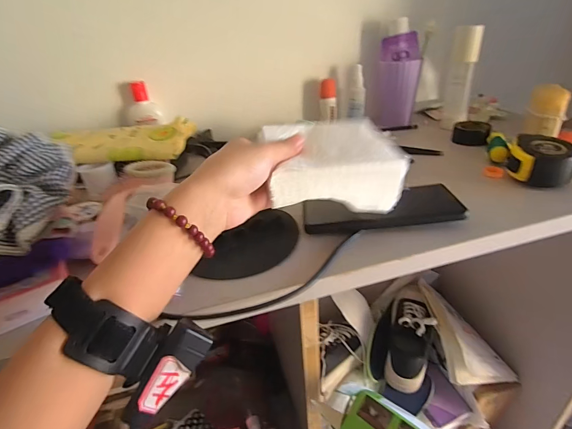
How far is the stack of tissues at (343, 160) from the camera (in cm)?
33.0
